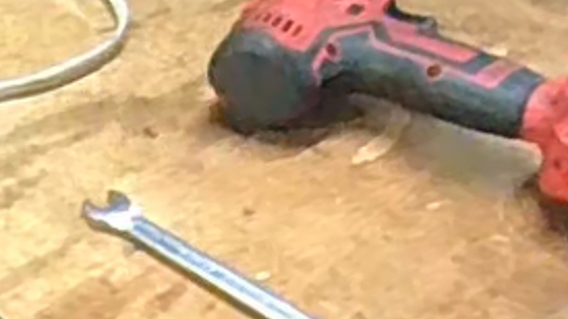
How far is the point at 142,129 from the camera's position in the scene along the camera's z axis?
0.552m

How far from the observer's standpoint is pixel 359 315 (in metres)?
0.474

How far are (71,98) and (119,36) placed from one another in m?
0.061

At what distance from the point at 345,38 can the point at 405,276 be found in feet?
0.399

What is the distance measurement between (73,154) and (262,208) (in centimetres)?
8.7

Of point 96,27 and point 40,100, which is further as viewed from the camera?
point 96,27

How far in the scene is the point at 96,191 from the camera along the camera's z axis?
51.1cm

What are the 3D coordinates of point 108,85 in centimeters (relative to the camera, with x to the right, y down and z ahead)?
(-8.4, -3.5, 57.5)

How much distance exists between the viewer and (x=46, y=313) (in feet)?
1.471

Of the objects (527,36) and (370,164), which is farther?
(527,36)

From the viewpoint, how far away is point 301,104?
1.783 ft

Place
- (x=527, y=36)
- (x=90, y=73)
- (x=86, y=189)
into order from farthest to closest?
(x=527, y=36), (x=90, y=73), (x=86, y=189)

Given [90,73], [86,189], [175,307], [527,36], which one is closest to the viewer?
[175,307]

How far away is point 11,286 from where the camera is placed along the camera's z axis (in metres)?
0.460

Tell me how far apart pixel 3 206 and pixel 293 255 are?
0.402 ft

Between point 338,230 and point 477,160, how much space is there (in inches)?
3.56

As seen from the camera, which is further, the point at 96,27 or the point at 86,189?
the point at 96,27

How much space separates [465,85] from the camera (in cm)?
53.7

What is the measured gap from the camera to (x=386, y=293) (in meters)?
0.487

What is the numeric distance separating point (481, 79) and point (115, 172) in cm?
16.4

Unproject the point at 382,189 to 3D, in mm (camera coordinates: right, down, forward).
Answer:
(43, 13, 542)

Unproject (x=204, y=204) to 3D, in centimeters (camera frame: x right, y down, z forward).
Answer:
(-3.4, 1.9, 51.5)

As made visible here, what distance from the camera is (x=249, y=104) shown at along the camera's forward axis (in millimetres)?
547
